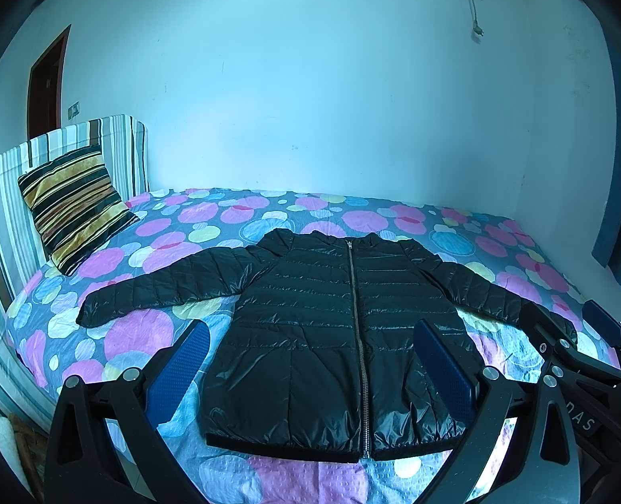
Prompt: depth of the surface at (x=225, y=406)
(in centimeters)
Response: I'd estimate 23.5 cm.

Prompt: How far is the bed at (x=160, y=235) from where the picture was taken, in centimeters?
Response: Maybe 68.2 cm.

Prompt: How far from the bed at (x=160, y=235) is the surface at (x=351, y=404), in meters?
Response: 0.724 m or so.

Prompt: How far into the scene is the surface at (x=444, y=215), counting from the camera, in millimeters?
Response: The depth is 882 mm.

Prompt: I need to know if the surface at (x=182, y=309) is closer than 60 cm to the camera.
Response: yes

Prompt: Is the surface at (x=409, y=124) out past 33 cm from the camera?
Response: yes

